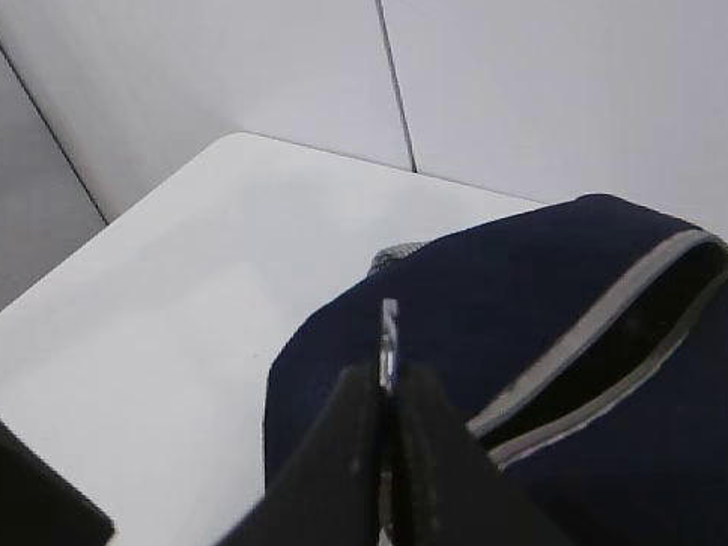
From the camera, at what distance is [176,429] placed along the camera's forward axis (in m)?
0.530

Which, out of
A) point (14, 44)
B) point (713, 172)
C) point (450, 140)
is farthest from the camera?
point (14, 44)

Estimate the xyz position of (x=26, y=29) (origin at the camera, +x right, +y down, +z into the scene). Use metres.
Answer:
(-0.458, -0.331, 1.022)

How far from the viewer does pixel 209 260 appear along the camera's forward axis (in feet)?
2.221

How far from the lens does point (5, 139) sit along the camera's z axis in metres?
1.122

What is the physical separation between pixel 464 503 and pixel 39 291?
0.672 meters

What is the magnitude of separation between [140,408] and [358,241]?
0.236 metres

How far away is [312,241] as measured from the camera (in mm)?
686

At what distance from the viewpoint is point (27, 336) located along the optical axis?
2.087ft

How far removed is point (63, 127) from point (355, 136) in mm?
618

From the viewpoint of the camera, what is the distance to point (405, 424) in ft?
0.317

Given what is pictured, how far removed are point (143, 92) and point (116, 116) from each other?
110 millimetres

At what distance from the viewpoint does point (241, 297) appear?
2.070 ft

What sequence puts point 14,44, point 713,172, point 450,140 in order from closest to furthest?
point 713,172, point 450,140, point 14,44

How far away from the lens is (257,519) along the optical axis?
77mm

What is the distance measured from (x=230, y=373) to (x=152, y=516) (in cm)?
11.9

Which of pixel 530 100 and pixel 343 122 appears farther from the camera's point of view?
pixel 343 122

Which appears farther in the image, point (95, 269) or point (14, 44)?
point (14, 44)

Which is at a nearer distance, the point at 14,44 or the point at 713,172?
the point at 713,172

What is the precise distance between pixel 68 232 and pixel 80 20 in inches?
17.74

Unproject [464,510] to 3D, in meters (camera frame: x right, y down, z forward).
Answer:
(0.010, 0.025, 0.078)

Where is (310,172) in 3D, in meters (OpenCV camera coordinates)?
(-0.056, -0.105, 0.769)

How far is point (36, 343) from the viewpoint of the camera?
62.8 centimetres
